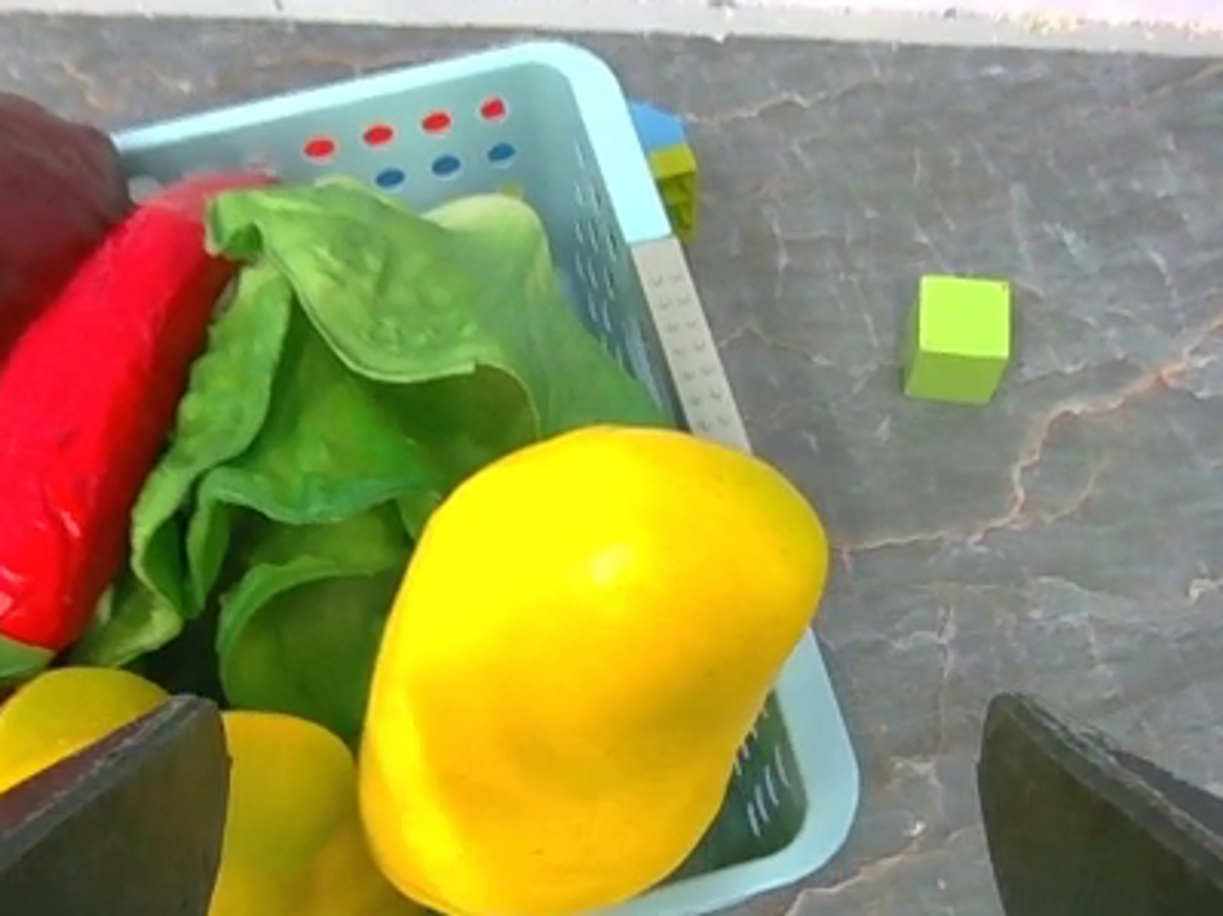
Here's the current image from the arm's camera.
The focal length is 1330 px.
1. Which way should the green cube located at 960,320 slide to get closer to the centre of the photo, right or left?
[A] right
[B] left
[B] left
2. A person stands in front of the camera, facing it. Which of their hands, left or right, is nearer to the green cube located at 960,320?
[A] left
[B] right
[A] left
